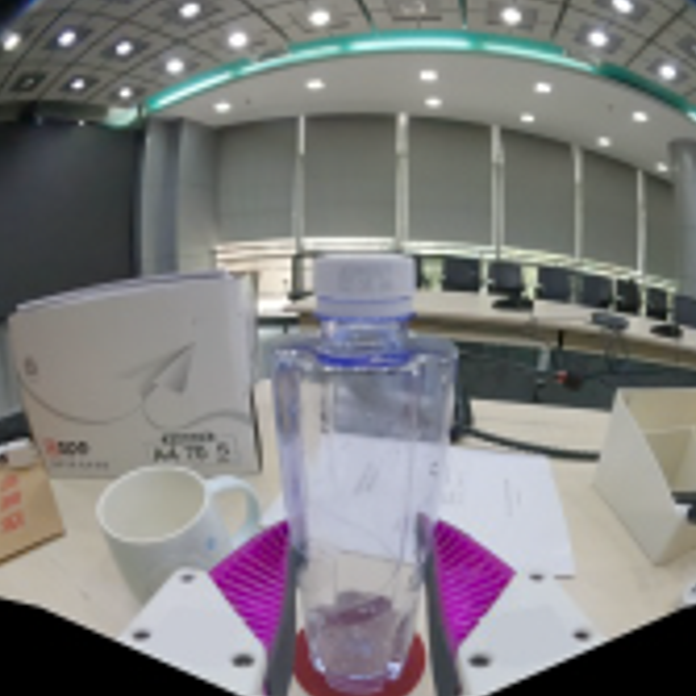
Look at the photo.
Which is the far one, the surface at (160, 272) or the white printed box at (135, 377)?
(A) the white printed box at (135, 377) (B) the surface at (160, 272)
(B)
